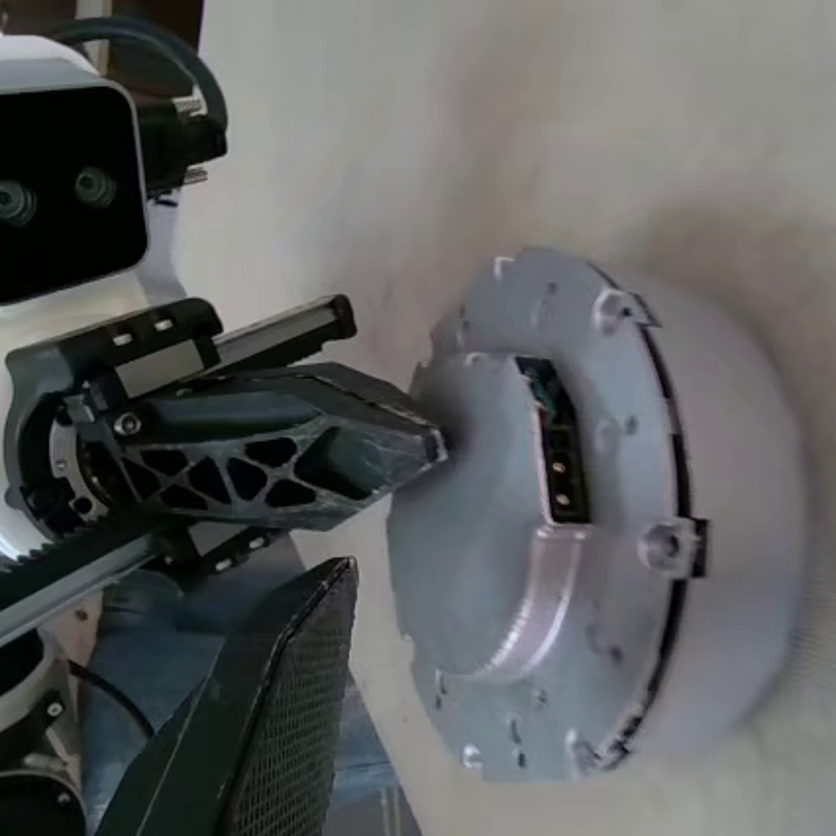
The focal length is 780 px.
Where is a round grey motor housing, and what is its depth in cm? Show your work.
Pixel: (597, 560)
Edges: (597, 267), (597, 770)
Size in the image = 770 − 267 = 503 px
True size ≈ 6.8 cm
Depth = focal length × true size ÷ size in the image = 780 × 6.8 ÷ 503 = 10.5 cm
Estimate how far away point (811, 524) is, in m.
0.114
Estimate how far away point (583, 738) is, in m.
0.104
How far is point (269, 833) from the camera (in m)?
0.068
